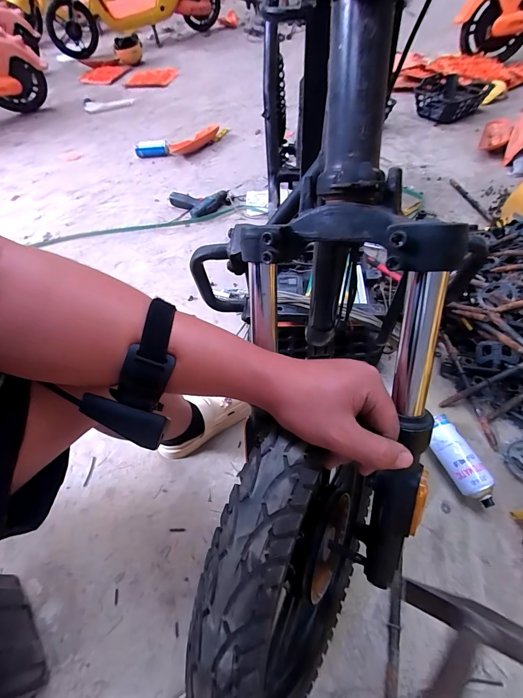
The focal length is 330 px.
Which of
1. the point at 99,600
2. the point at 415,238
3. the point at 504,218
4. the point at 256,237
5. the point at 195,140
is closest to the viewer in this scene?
the point at 415,238

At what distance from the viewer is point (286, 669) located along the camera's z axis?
377mm

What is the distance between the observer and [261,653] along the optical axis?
0.229 meters

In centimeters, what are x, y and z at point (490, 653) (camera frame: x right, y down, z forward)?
(38.0, 50.6, 55.9)

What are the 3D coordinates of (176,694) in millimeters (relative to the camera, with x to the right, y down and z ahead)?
(-143, 579, 561)

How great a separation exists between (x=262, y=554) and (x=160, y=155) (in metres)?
1.928

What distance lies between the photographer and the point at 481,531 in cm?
66.7

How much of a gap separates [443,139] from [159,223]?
1561 millimetres

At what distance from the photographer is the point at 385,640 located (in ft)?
1.896

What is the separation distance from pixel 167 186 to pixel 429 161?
1.281m

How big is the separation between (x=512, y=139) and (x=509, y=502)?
1.635 m

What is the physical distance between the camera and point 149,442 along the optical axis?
27.7 cm

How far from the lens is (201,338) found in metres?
0.271

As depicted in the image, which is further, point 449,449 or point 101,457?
point 101,457

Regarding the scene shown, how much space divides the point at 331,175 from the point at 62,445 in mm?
387

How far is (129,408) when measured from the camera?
27.3 cm

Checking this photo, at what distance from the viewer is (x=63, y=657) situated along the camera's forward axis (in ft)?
1.977

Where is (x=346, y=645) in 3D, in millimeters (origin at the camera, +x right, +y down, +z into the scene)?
(149, 520, 588)

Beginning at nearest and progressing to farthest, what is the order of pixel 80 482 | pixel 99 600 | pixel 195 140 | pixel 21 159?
pixel 99 600
pixel 80 482
pixel 195 140
pixel 21 159

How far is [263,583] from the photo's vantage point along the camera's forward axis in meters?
0.234

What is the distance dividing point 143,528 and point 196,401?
286 mm

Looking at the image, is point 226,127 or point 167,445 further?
point 226,127

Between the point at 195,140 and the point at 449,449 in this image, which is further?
the point at 195,140
